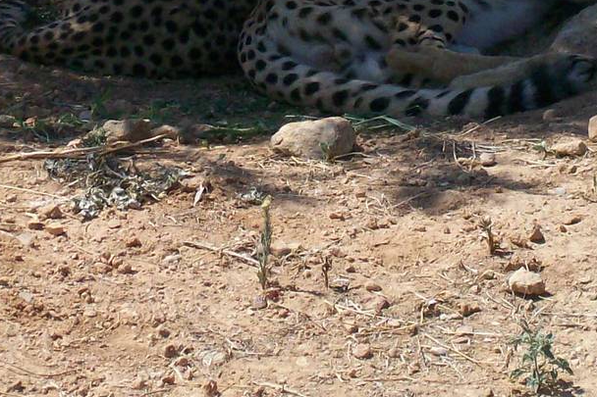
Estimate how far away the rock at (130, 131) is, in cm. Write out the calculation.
Endpoints: (100, 132), (153, 128)
Real size ≈ 7.8 cm
Size in pixels = sqrt((153 - 100)^2 + (132 - 128)^2) = 53 px
Focal length ≈ 4900 px
Depth = focal length * real size / size in pixels = 4900 * 7.8 / 53 = 721.1 cm
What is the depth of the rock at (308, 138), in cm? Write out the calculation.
Endpoints: (270, 145), (355, 136)
Real size ≈ 12.4 cm
Size in pixels = sqrt((355 - 270)^2 + (145 - 136)^2) = 85 px
Depth = focal length * real size / size in pixels = 4900 * 12.4 / 85 = 714.8 cm
